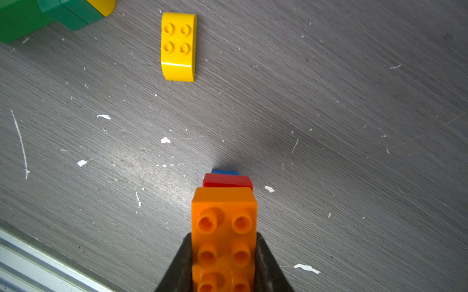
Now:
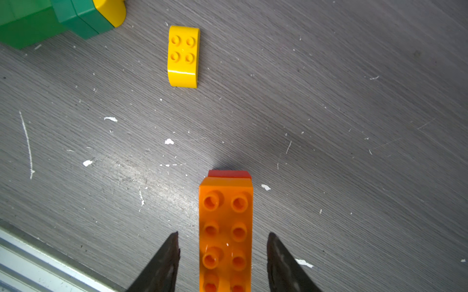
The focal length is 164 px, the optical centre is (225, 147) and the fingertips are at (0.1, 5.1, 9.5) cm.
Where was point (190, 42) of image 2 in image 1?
[185, 30]
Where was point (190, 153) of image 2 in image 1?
[187, 153]
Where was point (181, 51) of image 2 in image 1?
[175, 41]
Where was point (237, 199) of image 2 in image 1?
[239, 218]
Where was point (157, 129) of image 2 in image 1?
[152, 127]
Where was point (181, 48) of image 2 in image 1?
[175, 37]
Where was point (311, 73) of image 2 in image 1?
[322, 63]
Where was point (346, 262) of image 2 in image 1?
[356, 269]
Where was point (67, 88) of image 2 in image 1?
[57, 84]
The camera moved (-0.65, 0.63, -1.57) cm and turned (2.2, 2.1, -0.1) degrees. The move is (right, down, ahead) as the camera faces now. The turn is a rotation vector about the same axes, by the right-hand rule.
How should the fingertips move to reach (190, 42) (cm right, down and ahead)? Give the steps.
Match in image 1: (185, 30)
Lens distortion: small
Without the rotation = (185, 30) rotated by (-2.2, -2.1, 0.1) degrees = (180, 38)
Disparity in x = 180 - 190 = -10 px
Pixels from centre = 180 - 225 = -45 px
Depth = (focal length * move right - pixels from centre * move ahead) / disparity = (164 * (-0.65) - (-45) * (-1.57)) / (-10) = (-106.6 - 70.65) / (-10) = -177.25 / (-10) = 17.7 cm
Right of the camera ~ -3.9 cm
Down from the camera ~ -10.5 cm
From the fingertips = (right, down, depth) - fingertips = (-3.9, -10.5, 17.7) - (0.1, 5.1, 9.5) = (-4.0, -15.6, 8.2) cm
Between the fingers? no
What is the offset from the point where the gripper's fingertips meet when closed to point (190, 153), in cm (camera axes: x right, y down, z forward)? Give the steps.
Match in image 1: (187, 153)
Lens distortion: small
Without the rotation = (187, 153) rotated by (-2.2, -2.1, 0.1) degrees = (181, 159)
Disparity in x = 181 - 190 = -9 px, too small to triangulate
Depth ~ 20.6 cm
Right of the camera = (x - centre x) * depth / focal length = (190 - 225) * 20.6 / 164 = -4.4 cm
Down from the camera = (y - centre y) * depth / focal length = (153 - 147) * 20.6 / 164 = 0.8 cm
From the fingertips = (right, down, depth) - fingertips = (-4.4, 0.8, 20.6) - (0.1, 5.1, 9.5) = (-4.5, -4.3, 11.1) cm
Between the fingers? no
